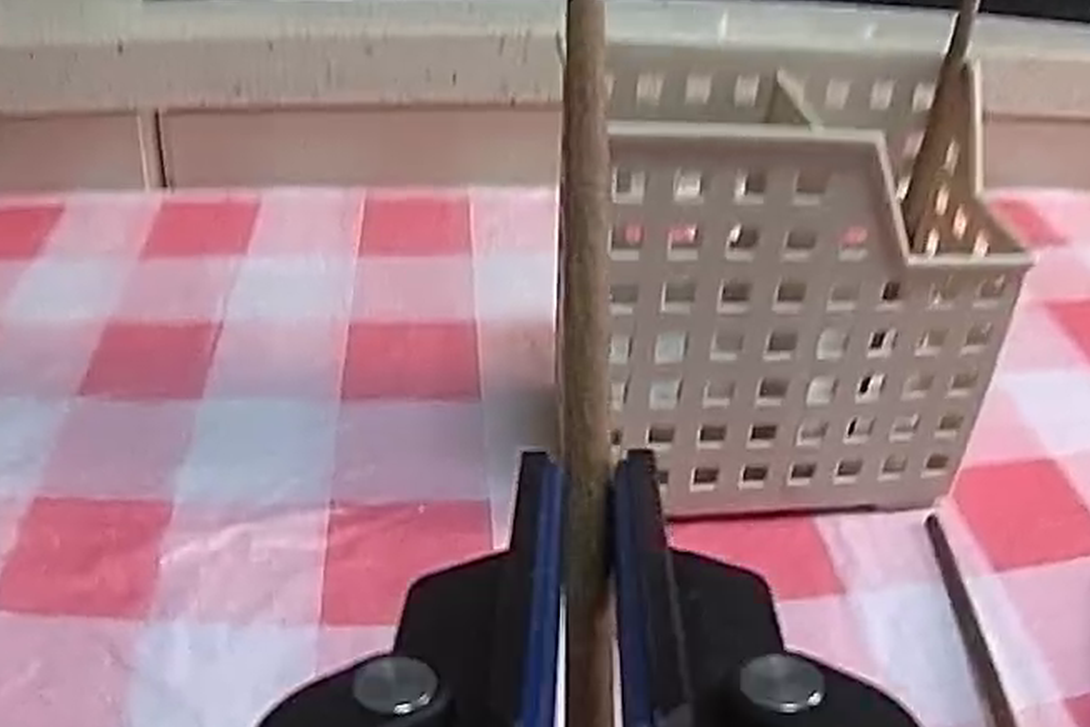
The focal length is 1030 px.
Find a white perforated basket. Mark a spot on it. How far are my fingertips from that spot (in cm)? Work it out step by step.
Where the fingertips would meet: pixel (587, 502), depth ≈ 13.1 cm
White perforated basket: pixel (802, 359), depth ≈ 31.4 cm
Ahead = object depth - fingertip depth = 31.4 - 13.1 = 18.3 cm
Right of the fingertips ≈ 6.6 cm
Down from the fingertips ≈ 0.4 cm
Total distance = sqrt(ahead^2 + right^2 + down^2) = sqrt(18.3^2 + 6.6^2 + 0.4^2) = 19.5 cm
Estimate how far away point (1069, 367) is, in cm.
44.1
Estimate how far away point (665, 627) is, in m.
0.084
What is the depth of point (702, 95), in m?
0.351
